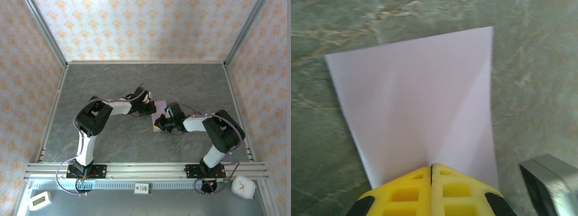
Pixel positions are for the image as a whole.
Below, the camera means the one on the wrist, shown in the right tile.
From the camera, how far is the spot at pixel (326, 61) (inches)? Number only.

2.4

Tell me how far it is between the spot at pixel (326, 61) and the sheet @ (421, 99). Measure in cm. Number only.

4.4

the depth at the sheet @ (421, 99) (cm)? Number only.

8.9

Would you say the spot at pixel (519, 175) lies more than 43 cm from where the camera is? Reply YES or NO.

NO

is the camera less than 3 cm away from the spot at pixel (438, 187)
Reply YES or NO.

NO

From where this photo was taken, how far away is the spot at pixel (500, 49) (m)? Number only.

0.136

